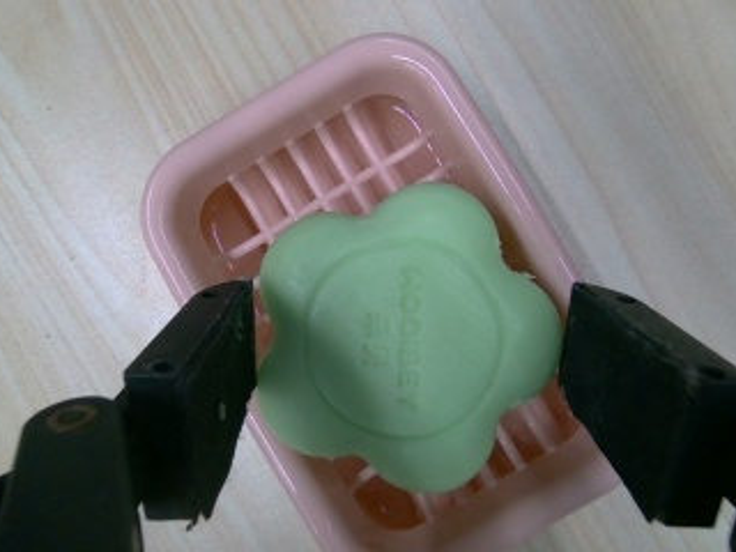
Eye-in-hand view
Seen from the camera, pixel <583, 44> lies at a depth of 0.146 metres.
The green flower-shaped soap at <403, 359> sits 0.096 metres from the camera.
Measured from the camera, the pink soap dish at <187, 189> is 0.120 metres away.
The depth of pixel <129, 83> is 0.154 metres.
From the lens, pixel <612, 426> is about 0.084 metres away.
In the depth comparison of pixel <95, 79> and pixel <693, 346>, the closer one is pixel <693, 346>.
The camera sees pixel <633, 530> at a depth of 0.145 metres.
Measured from the camera, pixel <415, 281> is 0.097 metres away.
